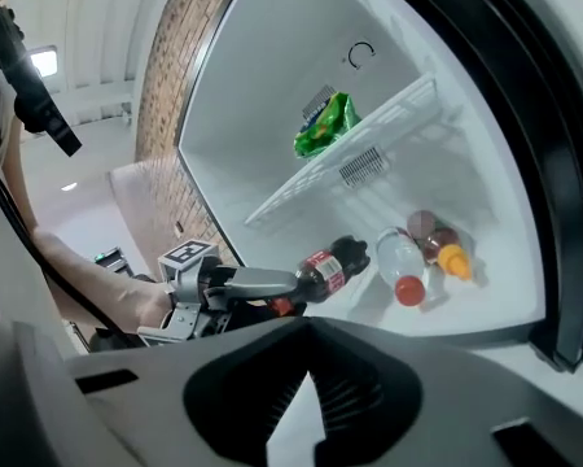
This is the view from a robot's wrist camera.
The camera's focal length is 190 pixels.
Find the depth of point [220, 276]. 0.223 m
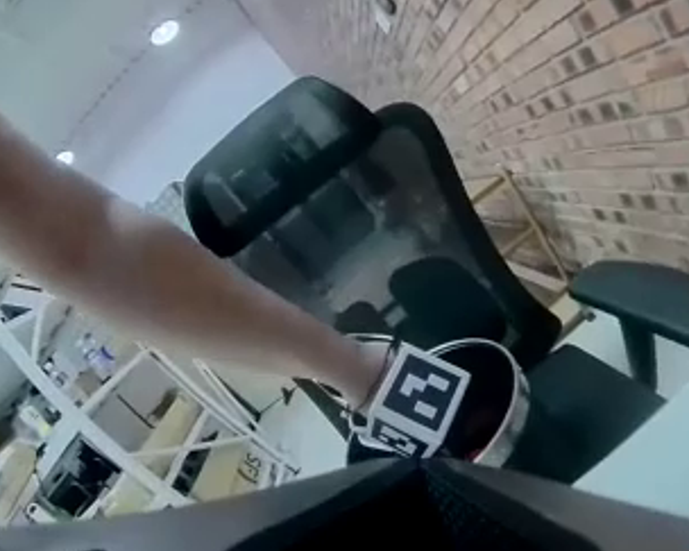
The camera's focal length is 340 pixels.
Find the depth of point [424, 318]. 0.654 m
